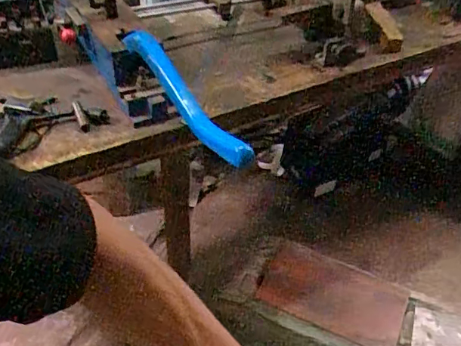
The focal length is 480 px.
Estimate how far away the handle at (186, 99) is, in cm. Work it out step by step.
Opposite edges: (127, 33), (244, 165)
Actual span ≈ 29.8 cm
Span in pixels = √((244 - 127)² + (165 - 33)²) = 176 px
Depth = focal length × actual span / span in pixels = 480 × 29.8 / 176 = 81.3 cm
